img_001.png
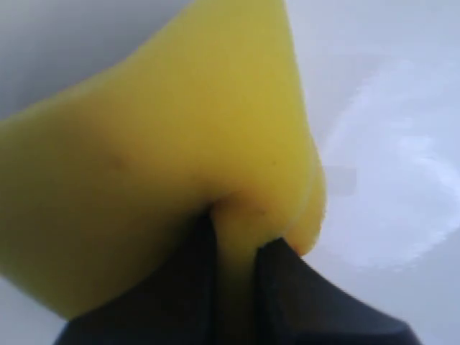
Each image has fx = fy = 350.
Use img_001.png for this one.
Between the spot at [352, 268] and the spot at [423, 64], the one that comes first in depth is the spot at [423, 64].
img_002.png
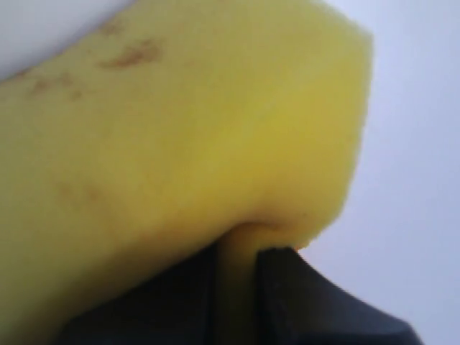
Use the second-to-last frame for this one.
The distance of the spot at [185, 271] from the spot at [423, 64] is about twelve centimetres.
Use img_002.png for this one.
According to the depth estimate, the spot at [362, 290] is seventeen centimetres from the camera.
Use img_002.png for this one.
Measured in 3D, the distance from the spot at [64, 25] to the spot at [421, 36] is twelve centimetres.
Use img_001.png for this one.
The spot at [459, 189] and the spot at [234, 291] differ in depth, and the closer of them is the spot at [234, 291].
